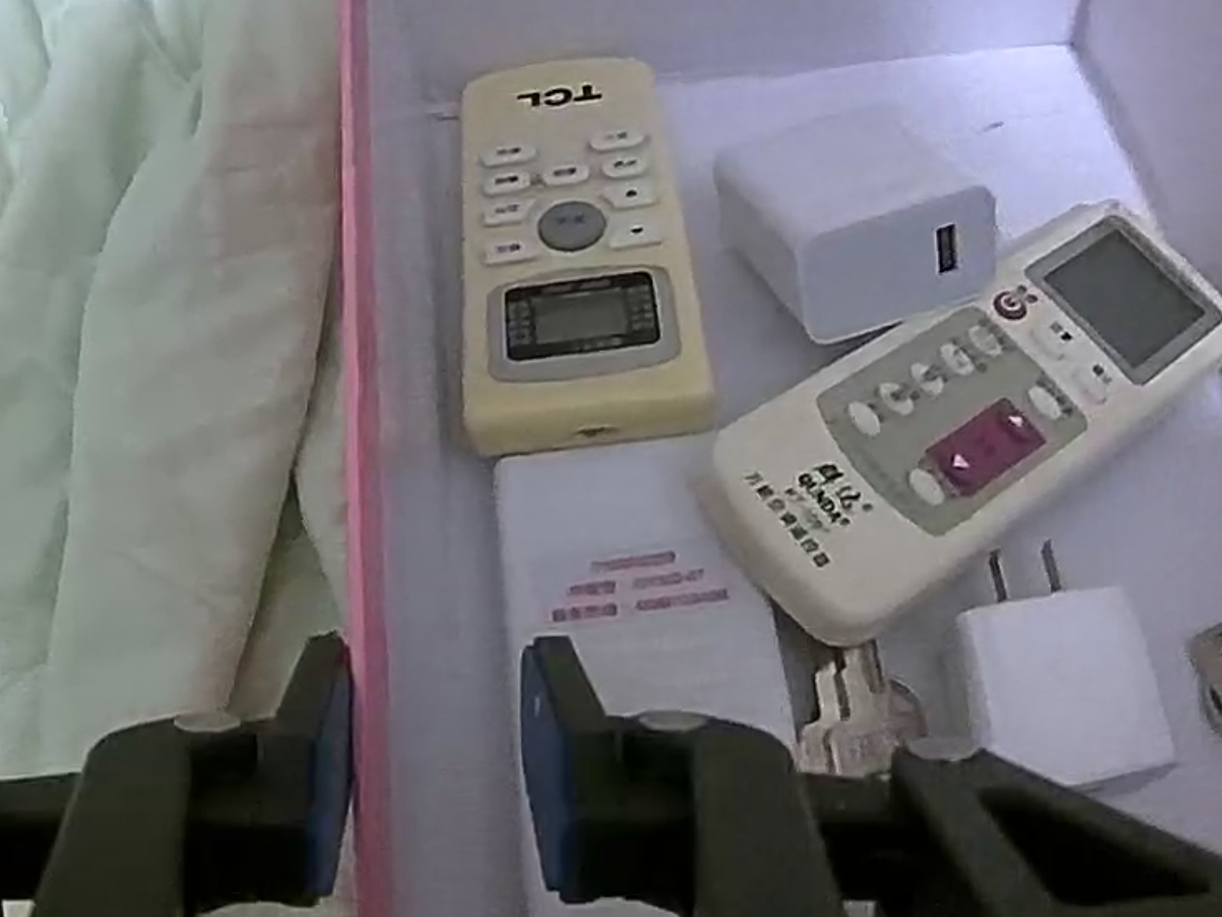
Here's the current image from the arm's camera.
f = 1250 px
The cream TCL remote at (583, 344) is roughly 2 inches across.
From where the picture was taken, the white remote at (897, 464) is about 9 inches away.
